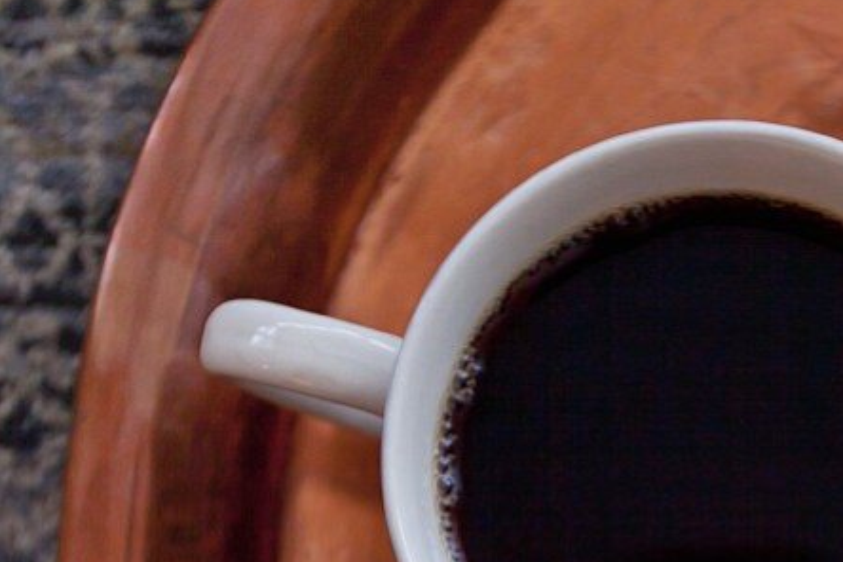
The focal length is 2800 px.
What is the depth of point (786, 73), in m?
0.44
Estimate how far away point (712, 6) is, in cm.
43.8
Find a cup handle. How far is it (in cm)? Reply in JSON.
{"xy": [302, 361], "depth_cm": 38.3}
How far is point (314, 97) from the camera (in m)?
0.43
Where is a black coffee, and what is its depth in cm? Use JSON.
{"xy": [720, 468], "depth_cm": 43.3}
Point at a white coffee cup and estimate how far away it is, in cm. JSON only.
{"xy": [502, 259], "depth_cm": 40.3}
